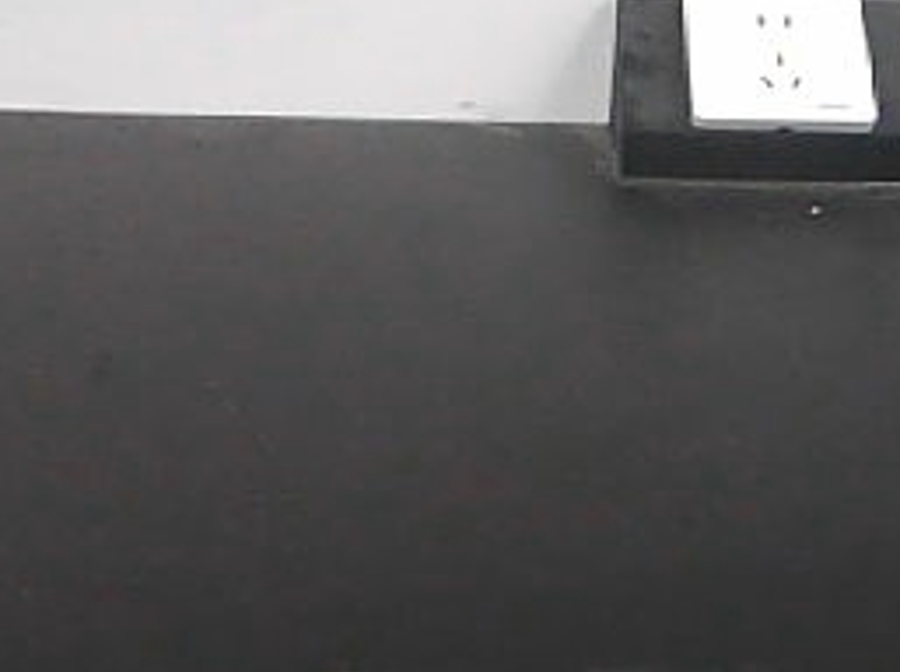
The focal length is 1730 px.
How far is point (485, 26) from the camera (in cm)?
85.2
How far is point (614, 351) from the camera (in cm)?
61.7
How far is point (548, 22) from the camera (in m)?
0.852
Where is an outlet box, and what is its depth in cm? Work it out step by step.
Location: (779, 50)
Opposite edges: (688, 59), (870, 59)
Span in pixels = 870 - 688 = 182 px
Physical span ≈ 8.5 cm
Distance = focal length × physical span / span in pixels = 1730 × 8.5 / 182 = 80.8 cm
